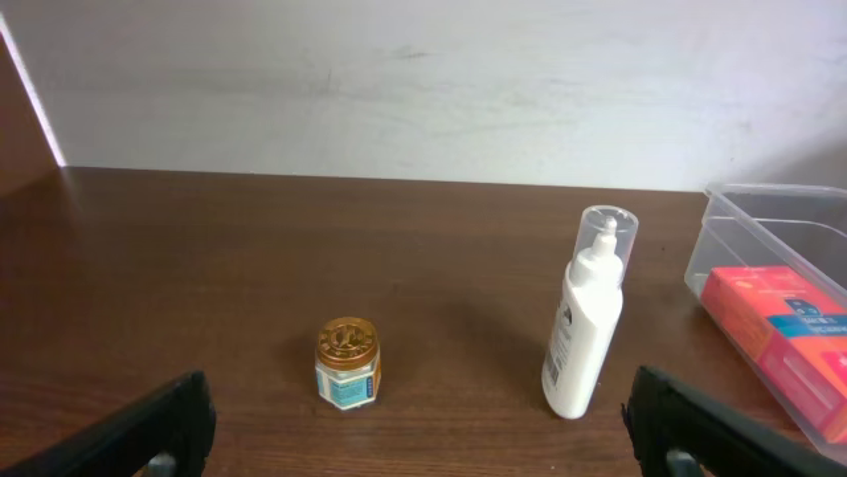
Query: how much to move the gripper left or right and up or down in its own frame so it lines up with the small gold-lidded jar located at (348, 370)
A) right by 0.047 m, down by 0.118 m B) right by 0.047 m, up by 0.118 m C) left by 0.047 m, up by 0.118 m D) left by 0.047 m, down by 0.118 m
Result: D
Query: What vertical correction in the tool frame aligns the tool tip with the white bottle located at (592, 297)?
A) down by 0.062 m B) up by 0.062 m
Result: A
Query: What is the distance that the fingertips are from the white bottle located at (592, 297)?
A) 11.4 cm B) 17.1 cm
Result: B
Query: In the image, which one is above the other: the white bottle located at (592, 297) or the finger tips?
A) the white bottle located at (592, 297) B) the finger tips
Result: A
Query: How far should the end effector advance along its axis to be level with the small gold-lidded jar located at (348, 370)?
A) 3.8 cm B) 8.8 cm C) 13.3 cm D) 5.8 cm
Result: C
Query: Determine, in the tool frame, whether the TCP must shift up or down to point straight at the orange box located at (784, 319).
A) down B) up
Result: A
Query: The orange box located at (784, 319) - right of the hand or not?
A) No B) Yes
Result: B
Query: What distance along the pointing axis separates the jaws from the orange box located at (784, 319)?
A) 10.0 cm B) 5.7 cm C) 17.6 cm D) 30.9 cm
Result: C
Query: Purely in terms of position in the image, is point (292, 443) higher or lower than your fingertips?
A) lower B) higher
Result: A
